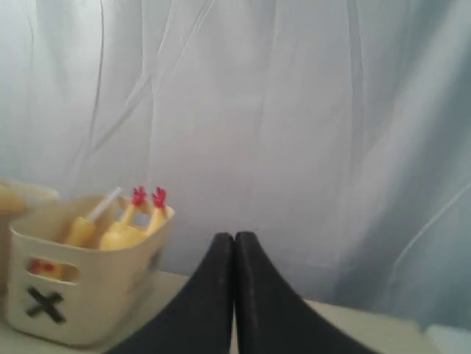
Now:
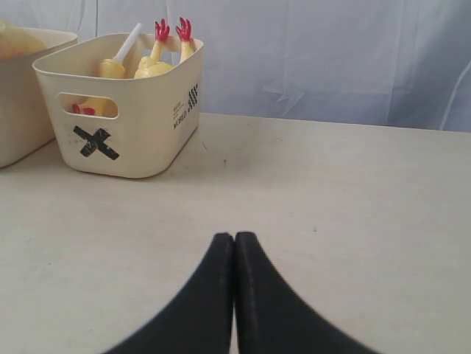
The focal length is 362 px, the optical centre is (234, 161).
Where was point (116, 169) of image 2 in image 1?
[58, 334]
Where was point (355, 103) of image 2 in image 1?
[305, 274]
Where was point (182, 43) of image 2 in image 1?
[155, 209]
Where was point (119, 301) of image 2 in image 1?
out of view
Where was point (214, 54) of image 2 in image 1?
[180, 215]
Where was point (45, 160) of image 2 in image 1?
out of view
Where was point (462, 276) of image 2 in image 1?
out of view
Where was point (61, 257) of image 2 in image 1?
out of view
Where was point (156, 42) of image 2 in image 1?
[131, 205]
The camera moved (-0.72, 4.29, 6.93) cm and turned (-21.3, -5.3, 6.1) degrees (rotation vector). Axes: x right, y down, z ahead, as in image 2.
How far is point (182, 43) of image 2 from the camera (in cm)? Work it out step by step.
Match in image 1: (155, 209)
Lens distortion: small
With the camera's turn undone = (155, 209) rotated by (21.3, 5.3, -6.1) degrees = (187, 79)
Parallax in y = 79 − 43 = 36 px
Pixels from centre = 79 − 161 = -82 px
Depth = (focal length × move down − pixels from centre × move ahead) ÷ parallax = (362 × 4.29 − (-82) × 6.93) ÷ 36 = (1552.98 − (-568.26)) ÷ 36 = 2121.24 ÷ 36 = 58.9 cm
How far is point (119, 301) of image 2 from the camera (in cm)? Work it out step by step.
Match in image 1: out of view, so can't triangulate
Depth ≈ 32.6 cm
